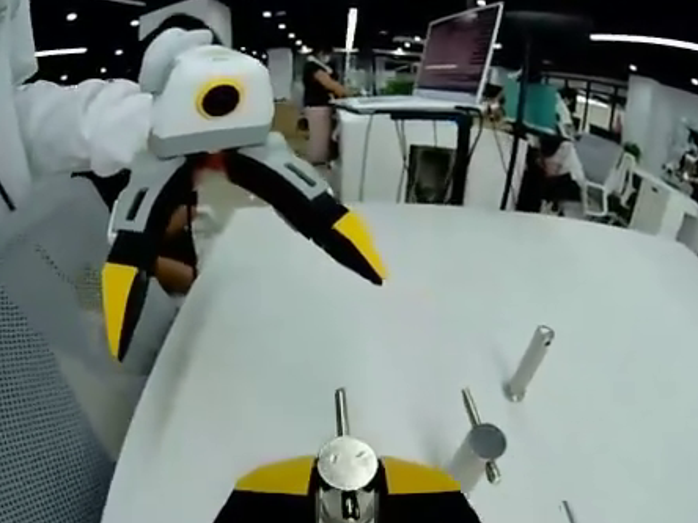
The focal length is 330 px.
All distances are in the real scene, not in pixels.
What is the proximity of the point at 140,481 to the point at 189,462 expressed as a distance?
0.037 metres

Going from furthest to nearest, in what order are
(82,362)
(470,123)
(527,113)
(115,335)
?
(527,113) > (470,123) > (82,362) > (115,335)

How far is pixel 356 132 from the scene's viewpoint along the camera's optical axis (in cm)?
196.8

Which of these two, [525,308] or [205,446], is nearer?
[205,446]

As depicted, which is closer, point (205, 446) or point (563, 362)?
point (205, 446)

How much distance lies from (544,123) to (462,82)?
1.223 metres

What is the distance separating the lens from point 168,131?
0.539 ft

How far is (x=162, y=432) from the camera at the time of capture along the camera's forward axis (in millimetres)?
176

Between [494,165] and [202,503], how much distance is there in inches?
85.10

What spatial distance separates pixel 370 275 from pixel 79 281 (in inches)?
8.93

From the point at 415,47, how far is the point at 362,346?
17.252ft

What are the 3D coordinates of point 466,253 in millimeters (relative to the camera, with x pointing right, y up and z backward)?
(149, 13, -406)

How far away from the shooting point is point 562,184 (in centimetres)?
196.4

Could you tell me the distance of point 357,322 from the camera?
28.4 cm

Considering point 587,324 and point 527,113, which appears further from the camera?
point 527,113

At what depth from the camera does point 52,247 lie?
0.181m

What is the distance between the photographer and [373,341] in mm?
264

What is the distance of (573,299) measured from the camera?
0.328 m

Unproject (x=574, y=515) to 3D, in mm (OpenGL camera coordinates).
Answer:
(145, -147, -123)

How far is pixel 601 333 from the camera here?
0.275 metres

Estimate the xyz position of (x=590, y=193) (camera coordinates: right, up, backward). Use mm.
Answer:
(1734, 558, -1914)

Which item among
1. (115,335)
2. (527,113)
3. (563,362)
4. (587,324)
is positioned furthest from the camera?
(527,113)

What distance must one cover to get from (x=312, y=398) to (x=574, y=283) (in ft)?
1.174
